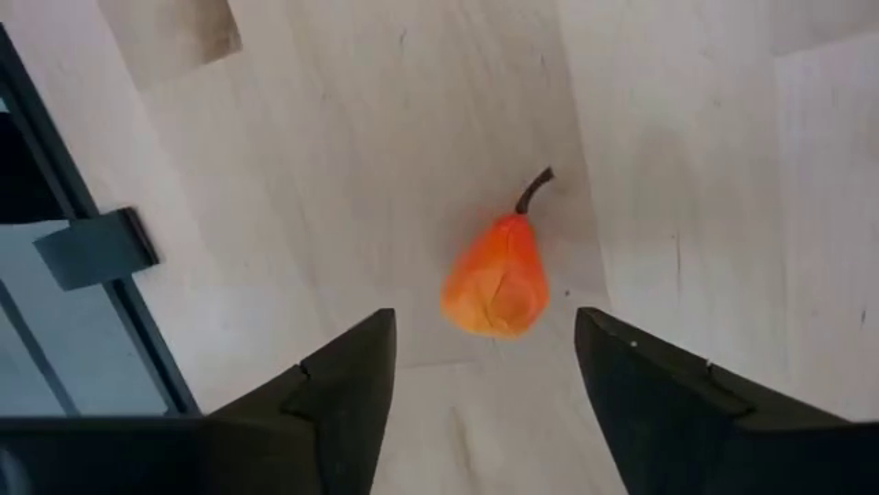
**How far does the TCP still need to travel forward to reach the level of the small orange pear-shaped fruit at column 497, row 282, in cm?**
1.6

